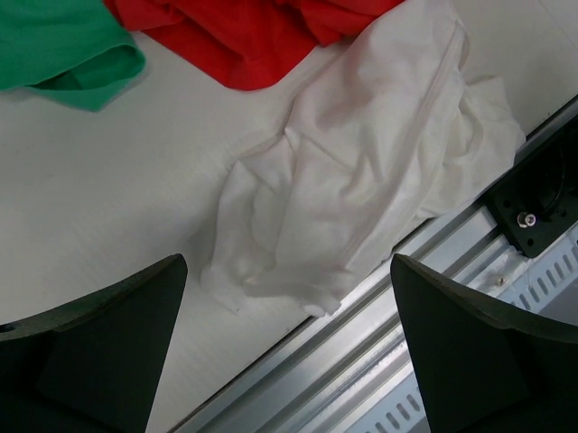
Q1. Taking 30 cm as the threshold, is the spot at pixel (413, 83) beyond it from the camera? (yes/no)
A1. no

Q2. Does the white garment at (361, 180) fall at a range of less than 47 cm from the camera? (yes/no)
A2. yes

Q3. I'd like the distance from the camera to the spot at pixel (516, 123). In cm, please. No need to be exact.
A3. 28 cm

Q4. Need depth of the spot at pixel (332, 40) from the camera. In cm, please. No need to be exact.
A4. 25 cm

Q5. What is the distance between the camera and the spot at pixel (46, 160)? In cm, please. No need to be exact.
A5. 23 cm

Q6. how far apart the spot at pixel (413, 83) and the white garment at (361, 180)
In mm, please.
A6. 74 mm

